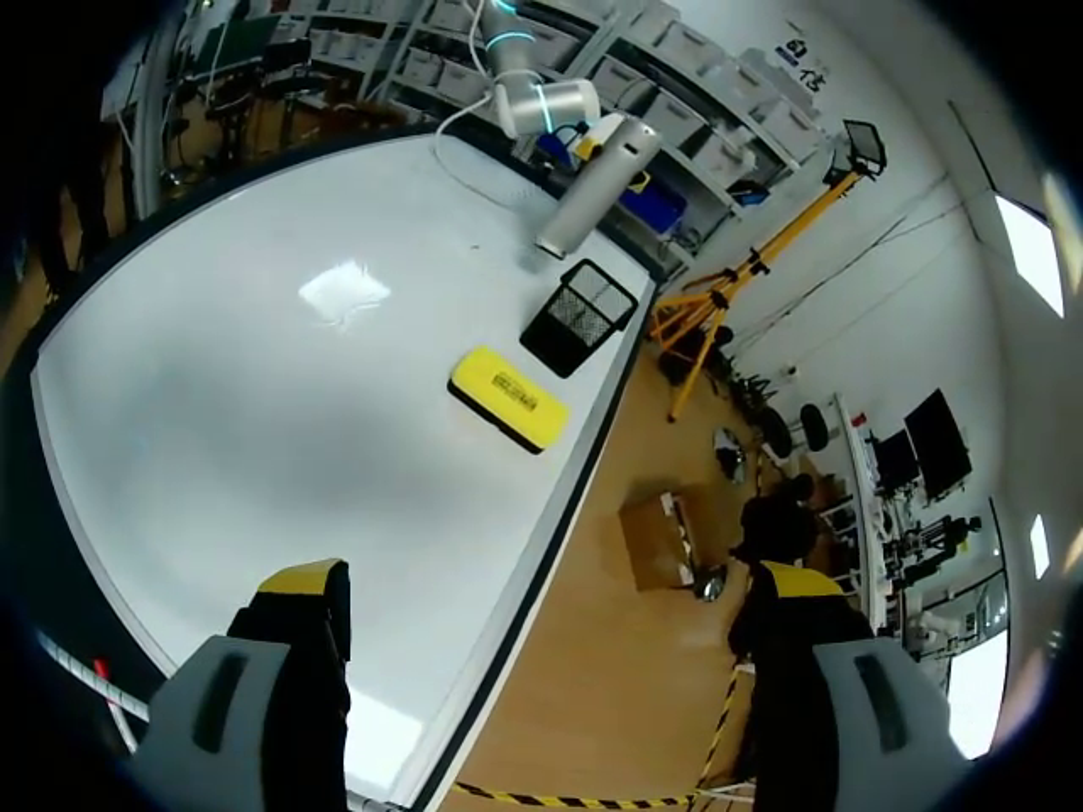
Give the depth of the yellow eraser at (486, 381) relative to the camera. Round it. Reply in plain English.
The yellow eraser at (486, 381) has a depth from the camera of 31 centimeters.
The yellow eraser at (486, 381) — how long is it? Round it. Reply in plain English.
End to end, the yellow eraser at (486, 381) spans about 11 centimeters.
